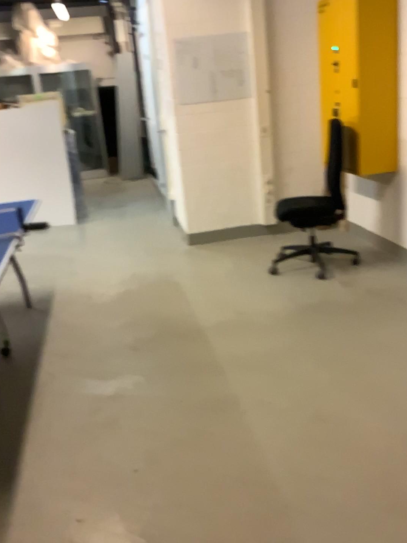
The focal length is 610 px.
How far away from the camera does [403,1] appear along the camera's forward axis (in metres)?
4.15

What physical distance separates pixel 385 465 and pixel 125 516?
3.25 feet

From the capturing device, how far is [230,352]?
340cm

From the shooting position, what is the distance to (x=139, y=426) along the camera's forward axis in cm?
274

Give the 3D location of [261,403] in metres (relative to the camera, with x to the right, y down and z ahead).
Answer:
(0.27, 0.62, 2.83)

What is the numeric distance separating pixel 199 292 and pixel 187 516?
2.41 metres

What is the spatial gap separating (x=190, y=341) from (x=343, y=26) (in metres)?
2.51

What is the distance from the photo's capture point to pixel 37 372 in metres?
3.38

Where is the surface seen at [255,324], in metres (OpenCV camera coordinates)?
(0.32, 0.33, 3.76)

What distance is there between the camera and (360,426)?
2.56 metres

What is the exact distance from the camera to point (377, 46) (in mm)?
4259

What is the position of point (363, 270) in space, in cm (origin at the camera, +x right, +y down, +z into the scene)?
(119, -1, 450)

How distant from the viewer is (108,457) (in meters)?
2.52

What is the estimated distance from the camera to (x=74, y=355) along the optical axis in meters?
3.55

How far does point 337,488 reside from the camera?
218 cm

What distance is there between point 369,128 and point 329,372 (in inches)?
84.6

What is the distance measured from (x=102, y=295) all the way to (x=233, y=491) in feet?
8.31
